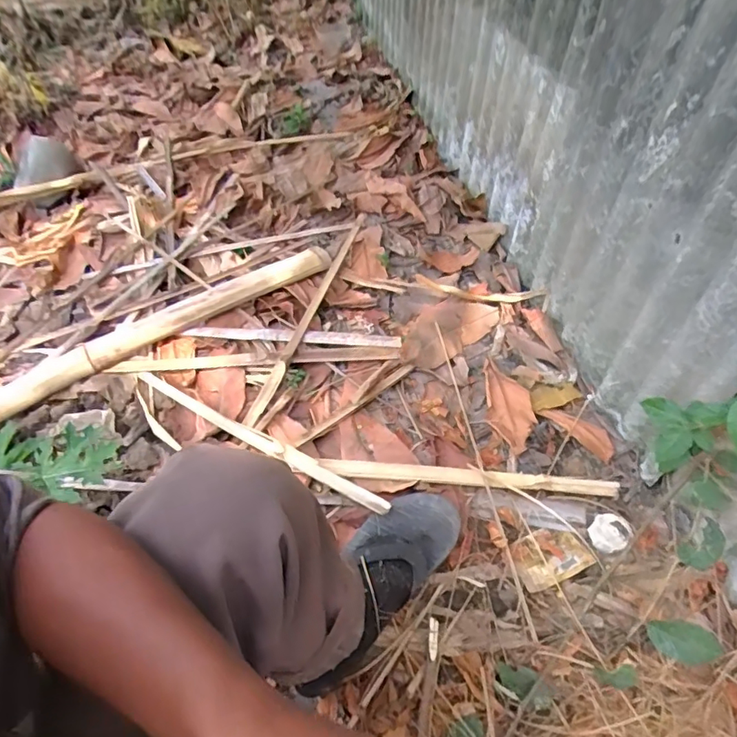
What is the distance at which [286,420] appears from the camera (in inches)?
36.95

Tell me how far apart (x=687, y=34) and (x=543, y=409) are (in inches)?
21.63

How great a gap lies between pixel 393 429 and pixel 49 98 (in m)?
1.52

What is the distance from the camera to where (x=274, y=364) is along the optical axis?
3.307 feet

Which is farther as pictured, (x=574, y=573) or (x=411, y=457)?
(x=411, y=457)

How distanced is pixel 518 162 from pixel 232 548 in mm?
1041

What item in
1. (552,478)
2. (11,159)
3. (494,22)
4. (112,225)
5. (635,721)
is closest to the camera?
(635,721)

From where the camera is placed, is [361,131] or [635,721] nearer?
[635,721]

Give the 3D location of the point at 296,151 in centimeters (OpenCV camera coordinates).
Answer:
(-22.0, -66.3, 160.1)

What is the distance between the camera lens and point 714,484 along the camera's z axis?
683 millimetres

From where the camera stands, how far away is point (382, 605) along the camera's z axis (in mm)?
661

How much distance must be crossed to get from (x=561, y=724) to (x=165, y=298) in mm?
1010

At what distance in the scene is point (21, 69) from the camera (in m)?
1.54

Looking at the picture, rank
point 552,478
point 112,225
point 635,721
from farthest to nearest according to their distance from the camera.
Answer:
point 112,225 > point 552,478 > point 635,721

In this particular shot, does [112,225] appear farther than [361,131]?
No

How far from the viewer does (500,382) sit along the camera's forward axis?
0.95 metres

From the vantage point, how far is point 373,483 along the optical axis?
2.735ft

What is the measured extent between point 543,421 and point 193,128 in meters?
1.42

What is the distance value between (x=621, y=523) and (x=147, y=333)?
0.90 meters

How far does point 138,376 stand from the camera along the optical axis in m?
1.00

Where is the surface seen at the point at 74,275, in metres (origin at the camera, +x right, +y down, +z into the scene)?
(-0.673, -0.212, 1.195)

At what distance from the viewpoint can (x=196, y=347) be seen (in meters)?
1.06

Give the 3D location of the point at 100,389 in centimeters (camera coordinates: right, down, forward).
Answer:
(-50.2, 3.9, 98.2)
